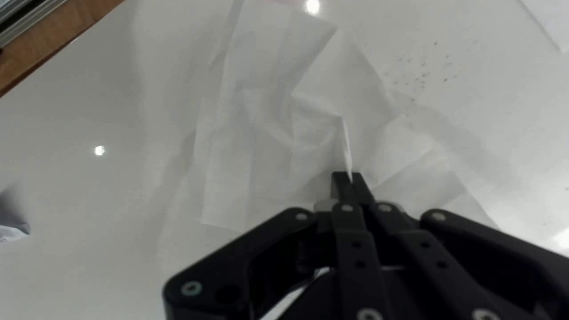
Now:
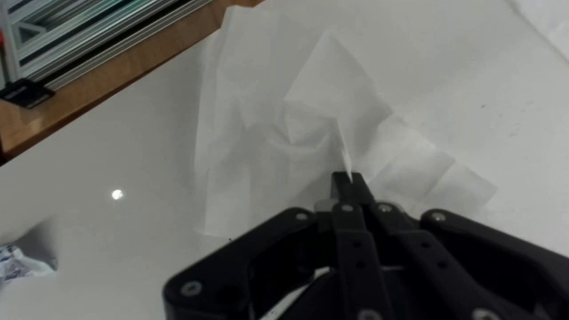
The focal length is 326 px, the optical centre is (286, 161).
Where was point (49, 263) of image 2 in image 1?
[20, 228]
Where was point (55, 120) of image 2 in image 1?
[8, 80]
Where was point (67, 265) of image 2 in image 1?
[41, 231]
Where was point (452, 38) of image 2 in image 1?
out of view
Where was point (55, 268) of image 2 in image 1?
[28, 232]
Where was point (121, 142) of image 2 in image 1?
[74, 104]
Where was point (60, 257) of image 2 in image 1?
[31, 222]
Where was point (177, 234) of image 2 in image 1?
[142, 192]
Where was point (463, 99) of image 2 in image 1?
[414, 42]
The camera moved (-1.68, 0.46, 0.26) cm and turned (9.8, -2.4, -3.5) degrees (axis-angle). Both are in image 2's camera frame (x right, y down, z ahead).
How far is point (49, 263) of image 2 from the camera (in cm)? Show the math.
Match in image 1: (20, 228)
Lens distortion: small
With the camera's turn undone = (20, 228) rotated by (-9.8, 2.4, 3.5) degrees = (25, 269)
Disparity in x = 25 − 49 = -24 px
Pixels from centre = 25 − 286 = -261 px
Depth = (focal length × move right − pixels from centre × move ahead) / disparity = (326 × (-1.68) − (-261) × 0.26) / (-24) = (-547.68 − (-67.86)) / (-24) = -479.82 / (-24) = 20.0 cm
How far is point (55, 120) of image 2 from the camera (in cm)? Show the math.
Match in image 1: (8, 80)
Lens distortion: small
With the camera's turn undone = (8, 80) rotated by (-9.8, 2.4, 3.5) degrees = (42, 124)
Disparity in x = 42 − 55 = -13 px
Pixels from centre = 42 − 286 = -244 px
Depth = (focal length × move right − pixels from centre × move ahead) / disparity = (326 × (-1.68) − (-244) × 0.26) / (-13) = (-547.68 − (-63.44)) / (-13) = -484.24 / (-13) = 37.2 cm
